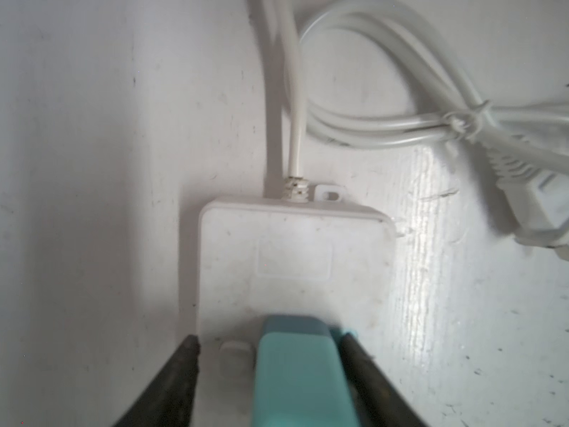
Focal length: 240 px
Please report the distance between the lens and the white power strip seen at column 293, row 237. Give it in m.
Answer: Looks like 0.095 m.
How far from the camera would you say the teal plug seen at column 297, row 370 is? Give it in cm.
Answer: The camera is 7.2 cm from the teal plug seen at column 297, row 370.
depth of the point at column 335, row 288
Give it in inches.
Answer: The camera is 3.8 in from the point at column 335, row 288.
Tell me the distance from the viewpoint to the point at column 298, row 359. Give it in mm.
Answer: It's roughly 75 mm from the lens.
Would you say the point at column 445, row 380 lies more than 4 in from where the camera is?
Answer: yes
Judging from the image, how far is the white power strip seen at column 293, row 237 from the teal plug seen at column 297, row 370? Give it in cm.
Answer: Approximately 4.1 cm.
